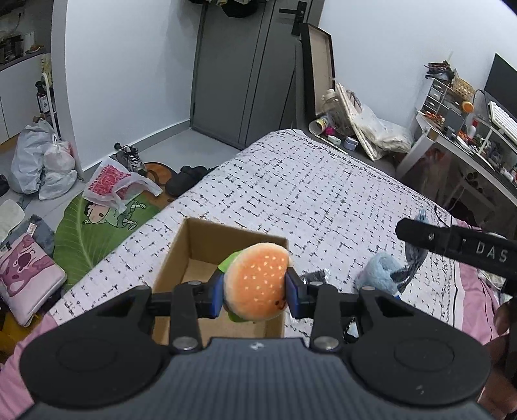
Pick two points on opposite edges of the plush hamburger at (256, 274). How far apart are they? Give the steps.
Actual span ~ 4.4 cm
Opposite edges: (251, 245), (265, 320)
Apparent span = sqrt((265 - 251)**2 + (320 - 245)**2) = 76 px
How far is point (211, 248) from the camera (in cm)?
36.3
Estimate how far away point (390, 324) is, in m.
0.063
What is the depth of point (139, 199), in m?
1.045
